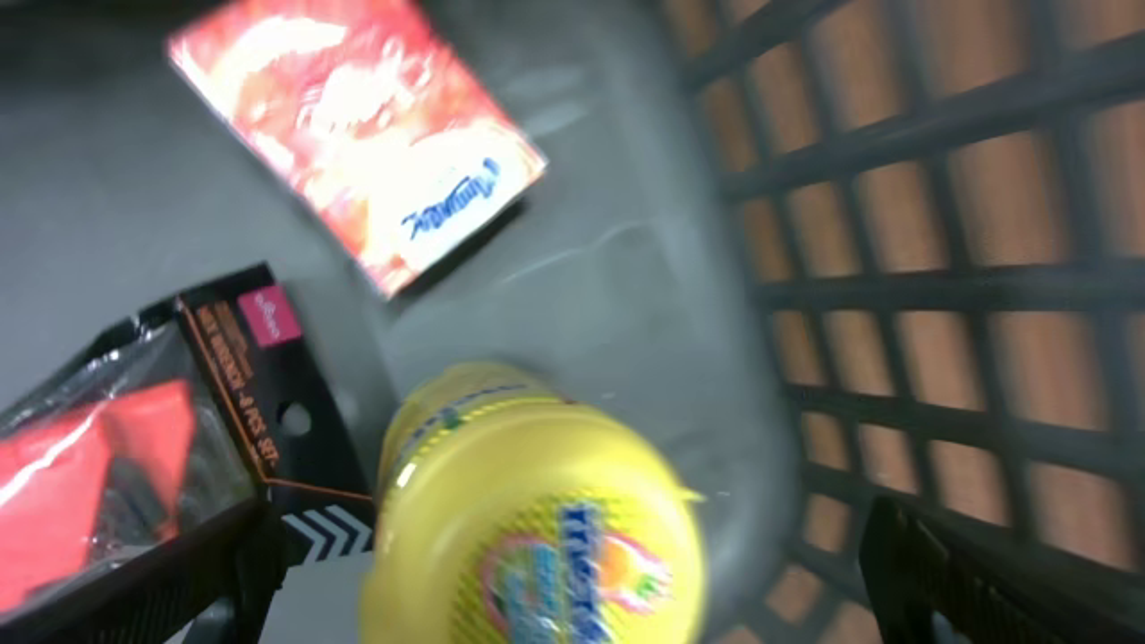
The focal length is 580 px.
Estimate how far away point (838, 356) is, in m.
0.164
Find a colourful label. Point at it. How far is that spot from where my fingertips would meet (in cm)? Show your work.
Where the fingertips would meet: at (567, 529), depth ≈ 9.5 cm
Colourful label: at (566, 578), depth ≈ 8.7 cm
Forward = object depth - fingertip depth = 8.7 - 9.5 = -0.8 cm
Right of the fingertips ≈ 0.0 cm
Down from the fingertips ≈ 0.5 cm
Distance = sqrt(forward^2 + right^2 + down^2) = sqrt((-0.8)^2 + 0.0^2 + 0.5^2) = 0.9 cm
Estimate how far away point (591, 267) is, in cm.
18.4
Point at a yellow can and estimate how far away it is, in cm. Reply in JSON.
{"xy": [539, 548], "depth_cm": 8.6}
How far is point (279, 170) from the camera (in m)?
0.132
